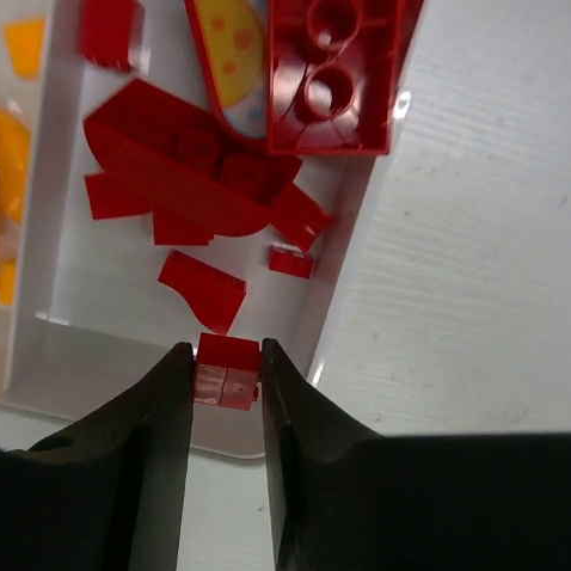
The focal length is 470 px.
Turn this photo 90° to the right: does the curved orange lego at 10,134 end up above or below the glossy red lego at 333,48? Above
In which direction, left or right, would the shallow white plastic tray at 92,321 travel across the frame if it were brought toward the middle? Right
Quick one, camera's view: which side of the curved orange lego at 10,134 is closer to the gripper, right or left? Right
